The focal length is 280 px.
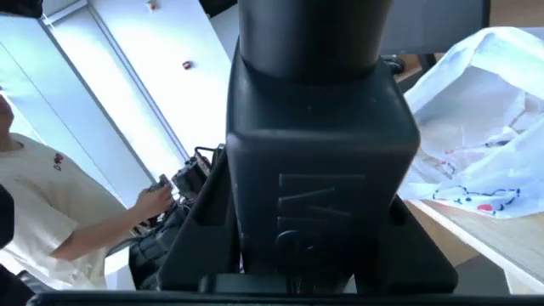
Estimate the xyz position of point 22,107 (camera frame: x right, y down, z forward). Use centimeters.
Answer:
(-168.5, -31.3, 187.1)

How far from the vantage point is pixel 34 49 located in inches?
70.26

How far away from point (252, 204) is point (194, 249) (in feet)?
0.073

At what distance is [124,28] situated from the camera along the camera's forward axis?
9.100ft

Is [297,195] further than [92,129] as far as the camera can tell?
No

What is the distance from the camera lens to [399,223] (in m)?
0.082

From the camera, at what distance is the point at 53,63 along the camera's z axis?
1.822 meters

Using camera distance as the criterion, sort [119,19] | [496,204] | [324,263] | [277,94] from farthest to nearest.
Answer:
[119,19] > [496,204] > [324,263] > [277,94]

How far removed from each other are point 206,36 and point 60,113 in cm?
154.9

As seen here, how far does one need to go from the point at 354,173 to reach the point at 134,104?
3.341m

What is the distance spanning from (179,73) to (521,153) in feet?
10.020

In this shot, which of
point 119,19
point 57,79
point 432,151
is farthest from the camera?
point 119,19

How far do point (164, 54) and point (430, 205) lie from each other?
10.046 ft

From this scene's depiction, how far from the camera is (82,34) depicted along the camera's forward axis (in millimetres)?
2733

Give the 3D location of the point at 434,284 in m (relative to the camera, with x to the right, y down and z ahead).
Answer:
(0.038, 0.030, 0.064)

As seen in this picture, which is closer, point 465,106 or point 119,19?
point 465,106

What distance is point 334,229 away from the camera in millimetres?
68

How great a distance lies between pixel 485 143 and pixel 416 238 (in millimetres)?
414

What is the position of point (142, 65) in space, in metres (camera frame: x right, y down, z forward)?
(-1.347, -0.925, 2.895)

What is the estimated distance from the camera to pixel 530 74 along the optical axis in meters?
0.364

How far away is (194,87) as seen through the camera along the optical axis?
3015mm

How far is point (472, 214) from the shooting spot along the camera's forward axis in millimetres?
317
